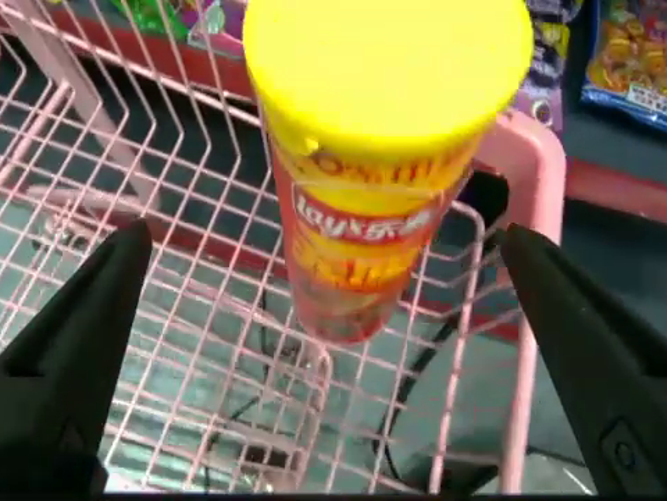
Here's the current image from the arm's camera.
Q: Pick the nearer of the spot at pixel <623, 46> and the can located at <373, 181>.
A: The can located at <373, 181>
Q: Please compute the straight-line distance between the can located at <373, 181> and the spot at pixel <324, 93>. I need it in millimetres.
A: 25 millimetres
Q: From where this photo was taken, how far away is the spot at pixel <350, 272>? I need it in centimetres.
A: 16.6 centimetres
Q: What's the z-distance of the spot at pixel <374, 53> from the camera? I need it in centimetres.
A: 10.2 centimetres
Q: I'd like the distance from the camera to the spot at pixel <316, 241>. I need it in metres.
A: 0.153 metres
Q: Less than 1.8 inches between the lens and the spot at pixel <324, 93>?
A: No
